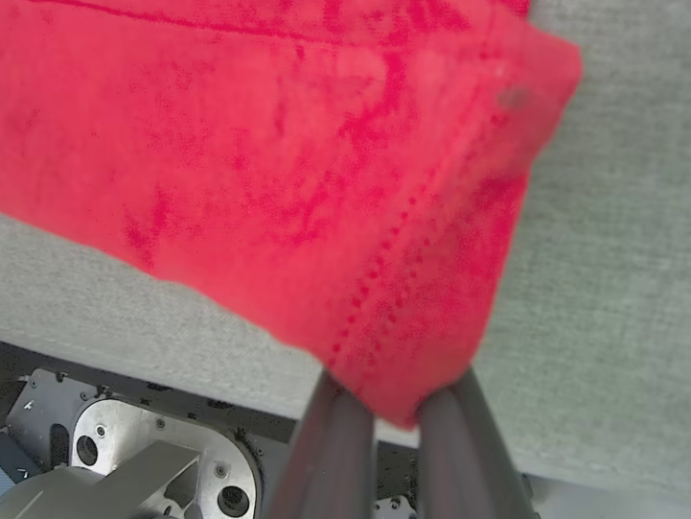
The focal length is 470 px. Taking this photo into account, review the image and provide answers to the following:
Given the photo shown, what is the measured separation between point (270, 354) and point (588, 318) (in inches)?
3.23

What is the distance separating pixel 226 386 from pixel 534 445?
0.087 meters

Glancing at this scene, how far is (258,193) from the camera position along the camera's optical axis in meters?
0.102

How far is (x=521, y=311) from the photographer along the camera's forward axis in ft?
0.319

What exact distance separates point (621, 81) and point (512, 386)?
0.066 m

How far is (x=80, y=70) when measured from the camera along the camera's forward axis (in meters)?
0.107

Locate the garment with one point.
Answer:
(210, 102)

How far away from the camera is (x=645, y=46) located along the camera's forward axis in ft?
0.253

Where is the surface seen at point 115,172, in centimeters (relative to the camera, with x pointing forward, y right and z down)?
(11.3, -5.3, -2.0)

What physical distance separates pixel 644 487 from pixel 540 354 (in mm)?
38

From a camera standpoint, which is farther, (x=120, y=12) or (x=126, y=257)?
(x=126, y=257)

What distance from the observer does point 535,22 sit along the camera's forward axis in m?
0.082

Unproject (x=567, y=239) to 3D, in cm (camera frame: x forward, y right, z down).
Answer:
(9.0, 4.4, -0.4)

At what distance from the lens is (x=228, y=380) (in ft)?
0.460

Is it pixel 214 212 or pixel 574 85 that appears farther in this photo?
pixel 214 212

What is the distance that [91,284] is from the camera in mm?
143

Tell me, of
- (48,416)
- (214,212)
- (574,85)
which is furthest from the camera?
(48,416)

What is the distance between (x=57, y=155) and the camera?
0.117 metres
